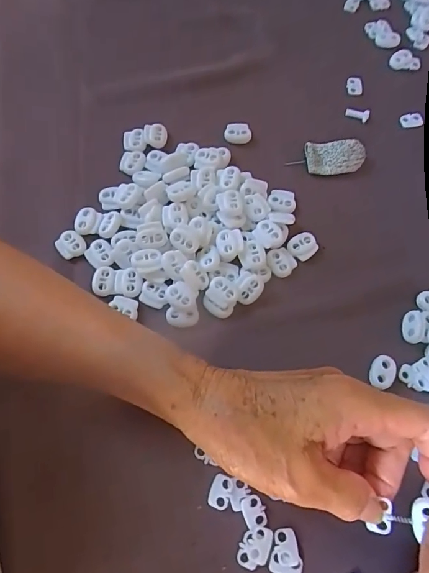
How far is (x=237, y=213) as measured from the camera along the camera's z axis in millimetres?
301

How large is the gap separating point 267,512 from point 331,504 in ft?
0.204

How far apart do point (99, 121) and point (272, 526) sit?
0.471 meters

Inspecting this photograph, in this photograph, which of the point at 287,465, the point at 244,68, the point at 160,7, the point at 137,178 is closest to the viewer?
the point at 287,465

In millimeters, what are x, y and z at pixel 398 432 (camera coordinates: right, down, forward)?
(91, 72, 205)

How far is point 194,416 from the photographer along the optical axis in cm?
20.4

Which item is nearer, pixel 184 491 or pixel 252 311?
pixel 184 491

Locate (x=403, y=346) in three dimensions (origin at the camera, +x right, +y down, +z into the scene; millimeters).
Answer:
(129, 41, 280)

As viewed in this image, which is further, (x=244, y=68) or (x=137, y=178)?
(x=244, y=68)

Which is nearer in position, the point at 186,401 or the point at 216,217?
the point at 186,401

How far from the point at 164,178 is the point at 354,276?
0.529ft

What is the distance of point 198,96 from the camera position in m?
0.375

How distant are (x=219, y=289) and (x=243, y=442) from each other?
114mm

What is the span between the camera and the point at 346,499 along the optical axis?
196 mm

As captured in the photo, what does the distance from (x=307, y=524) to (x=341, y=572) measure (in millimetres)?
29

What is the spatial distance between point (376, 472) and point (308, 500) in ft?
0.172

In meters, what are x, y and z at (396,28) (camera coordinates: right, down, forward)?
(0.172, -0.245, 0.387)

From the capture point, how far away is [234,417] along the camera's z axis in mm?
198

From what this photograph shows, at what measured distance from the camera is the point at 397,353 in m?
0.279

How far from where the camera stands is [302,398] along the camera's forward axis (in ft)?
0.658

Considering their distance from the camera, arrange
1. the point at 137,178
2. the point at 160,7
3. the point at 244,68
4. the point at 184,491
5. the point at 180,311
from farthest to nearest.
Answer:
the point at 160,7 > the point at 244,68 > the point at 137,178 > the point at 180,311 > the point at 184,491

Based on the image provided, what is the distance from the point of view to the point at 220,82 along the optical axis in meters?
0.367

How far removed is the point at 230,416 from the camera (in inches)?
7.83
